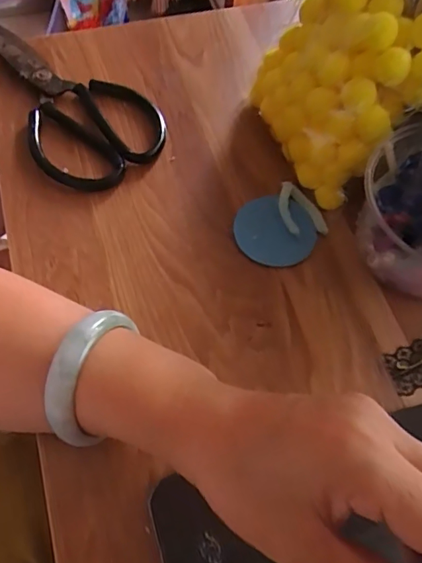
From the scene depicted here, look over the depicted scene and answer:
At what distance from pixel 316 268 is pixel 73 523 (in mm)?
219

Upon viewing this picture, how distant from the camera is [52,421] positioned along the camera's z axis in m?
0.226

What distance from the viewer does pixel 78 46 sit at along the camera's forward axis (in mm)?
403

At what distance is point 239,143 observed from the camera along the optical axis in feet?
1.250

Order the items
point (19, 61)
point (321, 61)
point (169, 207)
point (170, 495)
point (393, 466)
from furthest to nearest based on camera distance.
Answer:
point (19, 61), point (169, 207), point (321, 61), point (170, 495), point (393, 466)

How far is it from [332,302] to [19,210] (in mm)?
234

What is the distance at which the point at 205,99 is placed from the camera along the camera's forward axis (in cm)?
40.4

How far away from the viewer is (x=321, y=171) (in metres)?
0.345

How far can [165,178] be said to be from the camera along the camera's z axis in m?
0.362

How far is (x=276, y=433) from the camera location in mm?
182

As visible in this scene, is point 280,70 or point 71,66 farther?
point 71,66

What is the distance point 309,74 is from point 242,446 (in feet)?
0.815

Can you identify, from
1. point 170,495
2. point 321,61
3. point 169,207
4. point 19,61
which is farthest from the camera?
point 19,61

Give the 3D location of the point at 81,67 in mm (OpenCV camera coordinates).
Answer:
(-105, -174, 389)

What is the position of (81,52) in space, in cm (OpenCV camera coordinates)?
(-10.8, -19.1, 40.0)

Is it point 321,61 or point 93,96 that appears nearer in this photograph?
point 321,61

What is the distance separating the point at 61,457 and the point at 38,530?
70mm

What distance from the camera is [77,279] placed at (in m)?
0.321

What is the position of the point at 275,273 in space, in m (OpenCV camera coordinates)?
(0.044, -0.005, 0.334)

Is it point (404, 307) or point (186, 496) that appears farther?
point (404, 307)

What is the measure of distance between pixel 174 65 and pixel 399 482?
37.2cm

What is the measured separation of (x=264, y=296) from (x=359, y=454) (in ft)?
0.558

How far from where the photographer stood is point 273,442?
0.180 meters
